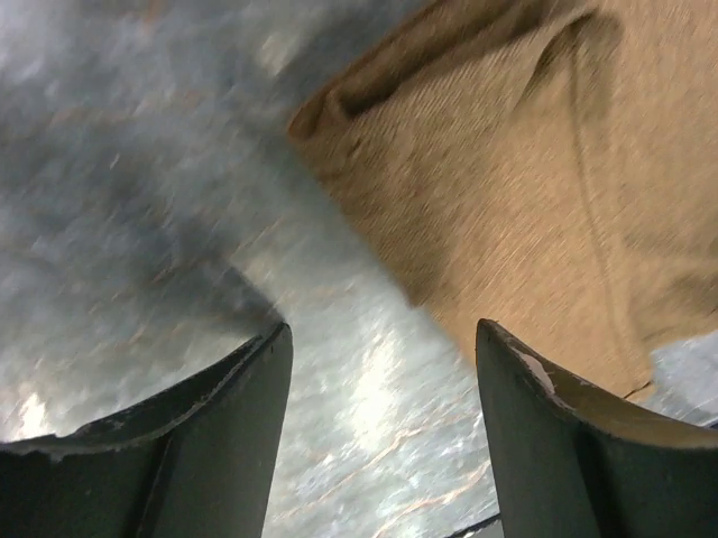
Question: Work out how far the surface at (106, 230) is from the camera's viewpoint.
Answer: 11 centimetres

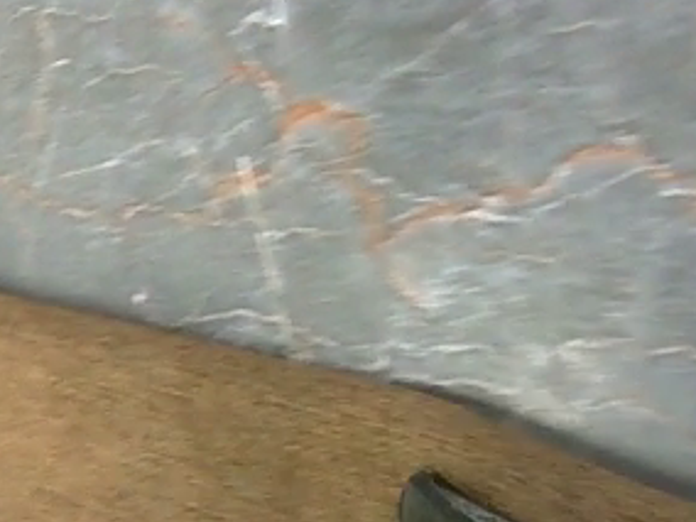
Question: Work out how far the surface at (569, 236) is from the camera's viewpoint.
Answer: 15 centimetres

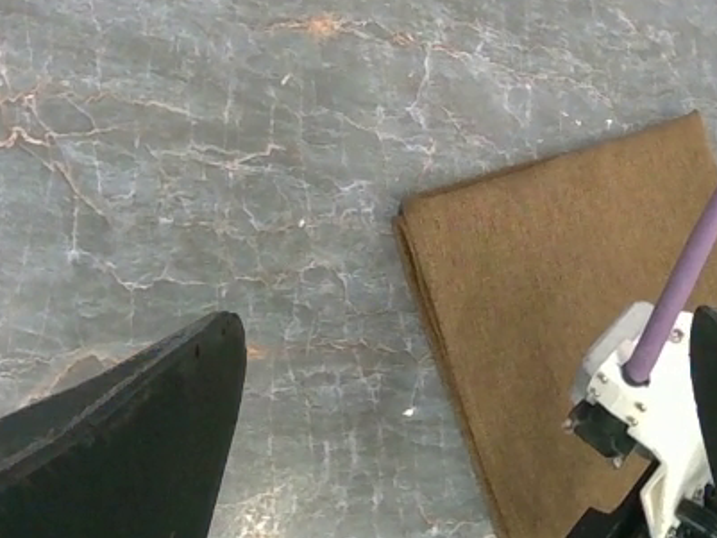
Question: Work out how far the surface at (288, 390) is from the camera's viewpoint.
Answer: 37 centimetres

